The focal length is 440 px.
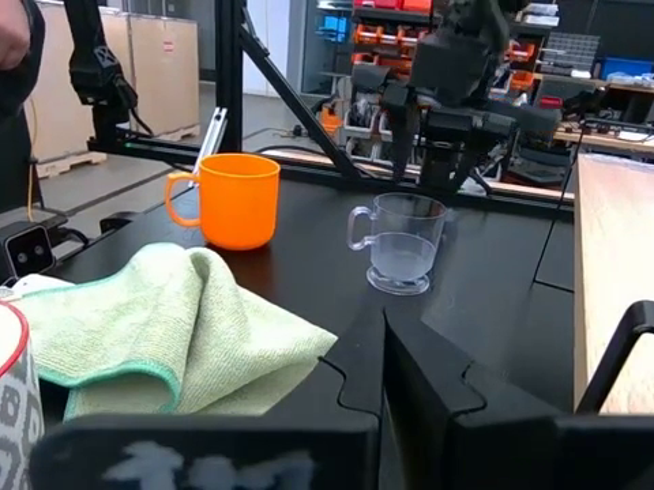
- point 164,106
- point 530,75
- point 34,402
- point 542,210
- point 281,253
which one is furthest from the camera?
point 164,106

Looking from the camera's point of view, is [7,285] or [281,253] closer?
[7,285]

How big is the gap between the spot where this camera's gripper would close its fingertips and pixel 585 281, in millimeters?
117

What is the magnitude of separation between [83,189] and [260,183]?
298.2 centimetres

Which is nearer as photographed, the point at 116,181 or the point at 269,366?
the point at 269,366

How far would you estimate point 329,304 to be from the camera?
0.417 m

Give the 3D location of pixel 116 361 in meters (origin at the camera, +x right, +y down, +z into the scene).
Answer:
(-0.125, 0.069, 0.263)

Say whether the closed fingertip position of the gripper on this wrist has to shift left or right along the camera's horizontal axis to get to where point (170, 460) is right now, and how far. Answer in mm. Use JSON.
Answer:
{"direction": "left", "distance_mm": 26}

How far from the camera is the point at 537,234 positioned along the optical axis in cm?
63.2

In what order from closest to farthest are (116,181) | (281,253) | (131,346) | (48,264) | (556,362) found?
(131,346), (556,362), (48,264), (281,253), (116,181)

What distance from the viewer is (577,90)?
239.8cm

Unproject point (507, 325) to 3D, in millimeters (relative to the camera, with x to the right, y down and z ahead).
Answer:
(170, 76, 410)

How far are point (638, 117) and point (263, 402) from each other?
14.216 ft

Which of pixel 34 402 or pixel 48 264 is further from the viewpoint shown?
pixel 48 264

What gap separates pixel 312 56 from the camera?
4917mm

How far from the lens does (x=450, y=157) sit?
27.42 inches

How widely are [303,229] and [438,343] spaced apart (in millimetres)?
493

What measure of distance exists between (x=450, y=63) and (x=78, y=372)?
33.7cm

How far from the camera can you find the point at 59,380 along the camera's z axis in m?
0.271

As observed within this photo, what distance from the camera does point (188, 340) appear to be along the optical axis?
0.269 m

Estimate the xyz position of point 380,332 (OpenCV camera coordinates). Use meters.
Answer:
(0.011, 0.017, 0.087)

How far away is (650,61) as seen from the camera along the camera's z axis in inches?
136.15

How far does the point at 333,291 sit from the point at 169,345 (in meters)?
0.208

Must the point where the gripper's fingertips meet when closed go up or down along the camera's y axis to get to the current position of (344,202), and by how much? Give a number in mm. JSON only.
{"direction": "up", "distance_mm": 85}

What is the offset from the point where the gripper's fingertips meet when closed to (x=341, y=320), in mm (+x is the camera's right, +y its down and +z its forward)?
(0, 48, 285)

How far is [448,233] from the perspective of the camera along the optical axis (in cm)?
60.6

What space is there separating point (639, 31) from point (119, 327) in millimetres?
4440
